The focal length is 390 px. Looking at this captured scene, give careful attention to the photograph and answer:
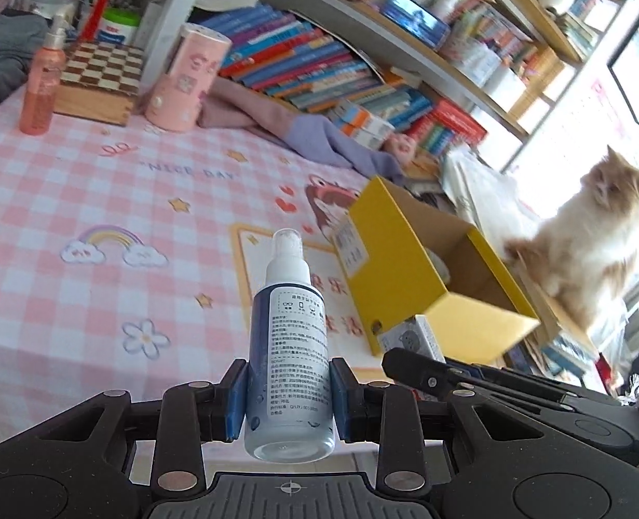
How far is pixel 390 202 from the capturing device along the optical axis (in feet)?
1.54

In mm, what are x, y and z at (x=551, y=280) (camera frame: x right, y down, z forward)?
(484, 38, 704)

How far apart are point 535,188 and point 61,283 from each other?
1745 mm

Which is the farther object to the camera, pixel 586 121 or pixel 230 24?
pixel 586 121

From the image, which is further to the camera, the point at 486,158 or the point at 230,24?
the point at 486,158

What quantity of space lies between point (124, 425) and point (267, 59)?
32.13 inches

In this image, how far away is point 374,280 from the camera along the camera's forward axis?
1.510ft

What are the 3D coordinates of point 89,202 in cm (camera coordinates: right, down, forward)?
(-23.8, -6.2, 35.0)

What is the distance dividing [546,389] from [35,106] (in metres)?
0.55

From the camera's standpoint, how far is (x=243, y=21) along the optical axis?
0.67 meters

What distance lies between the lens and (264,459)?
0.377 ft

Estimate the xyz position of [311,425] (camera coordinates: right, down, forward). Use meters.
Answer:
(-0.002, 0.051, 0.112)

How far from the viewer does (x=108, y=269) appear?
1.014 ft

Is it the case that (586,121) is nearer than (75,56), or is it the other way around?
(75,56)

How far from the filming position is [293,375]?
123mm

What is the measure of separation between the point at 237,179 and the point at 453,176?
1.655 ft

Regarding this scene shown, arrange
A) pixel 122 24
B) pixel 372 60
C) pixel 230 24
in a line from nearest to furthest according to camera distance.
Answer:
pixel 122 24
pixel 230 24
pixel 372 60

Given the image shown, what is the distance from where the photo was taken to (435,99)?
37.53 inches

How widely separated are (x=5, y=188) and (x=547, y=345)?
2.834 ft

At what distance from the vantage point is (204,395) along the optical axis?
97 mm

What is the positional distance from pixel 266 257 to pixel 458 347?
0.26 metres

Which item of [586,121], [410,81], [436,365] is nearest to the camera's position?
[436,365]

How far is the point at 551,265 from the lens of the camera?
715 millimetres
